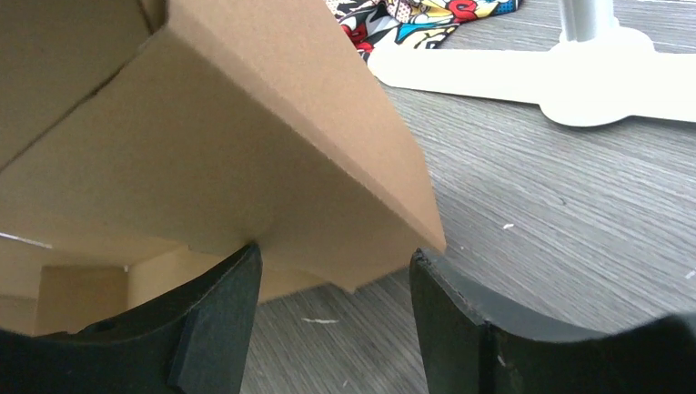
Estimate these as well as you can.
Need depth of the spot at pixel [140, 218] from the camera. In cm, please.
About 11.5 centimetres from the camera.
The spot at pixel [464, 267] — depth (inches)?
8.6 inches from the camera.
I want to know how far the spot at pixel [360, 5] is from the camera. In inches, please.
The spot at pixel [360, 5] sits about 17.0 inches away.
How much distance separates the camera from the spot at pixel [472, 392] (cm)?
About 8.0 centimetres.
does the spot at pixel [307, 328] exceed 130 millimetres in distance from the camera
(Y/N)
Y
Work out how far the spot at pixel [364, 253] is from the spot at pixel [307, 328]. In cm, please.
About 8.7 centimetres.
